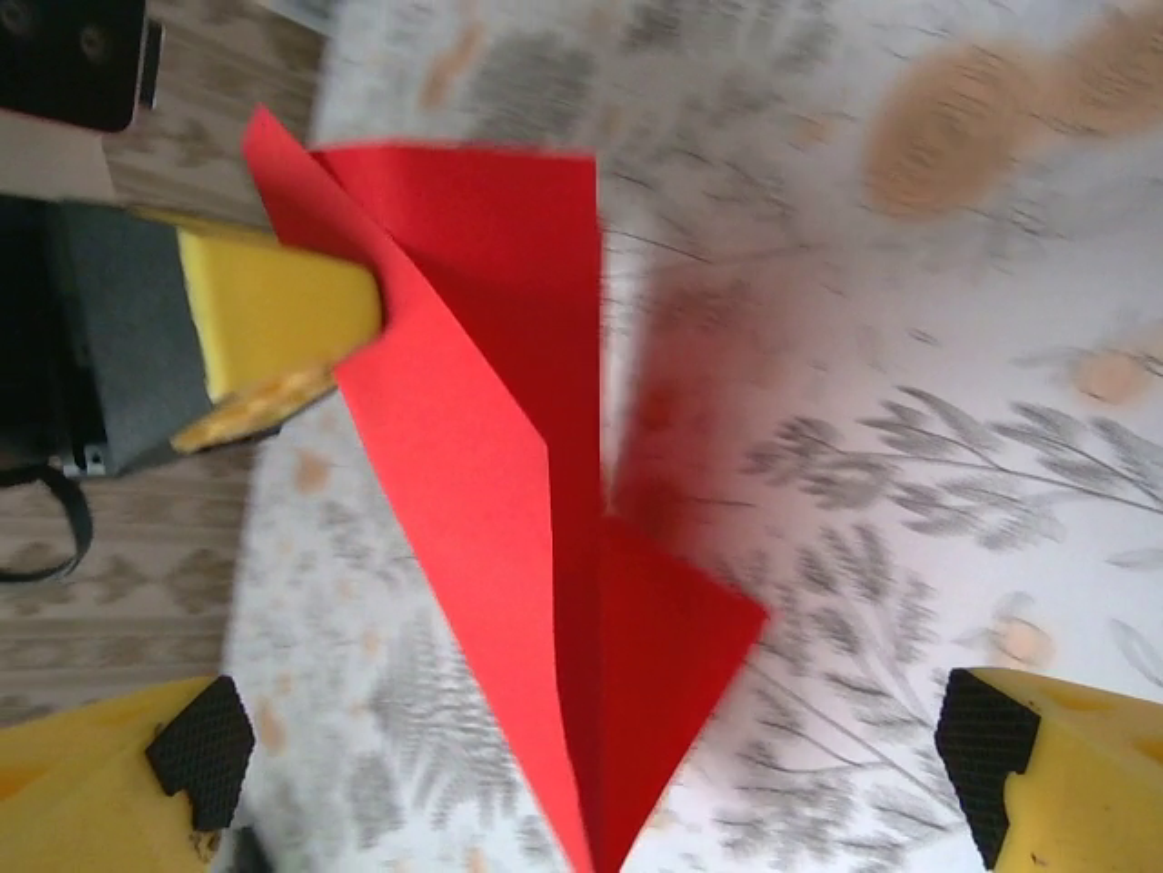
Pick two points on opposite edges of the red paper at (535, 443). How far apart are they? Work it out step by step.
Physical size ~ 16.5 cm
Opposite edges: (413, 147), (671, 774)
Apparent size = sqrt((671 - 413)**2 + (774 - 147)**2) = 678 px
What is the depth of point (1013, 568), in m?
0.159
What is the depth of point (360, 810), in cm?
40.4
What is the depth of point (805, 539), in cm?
20.2
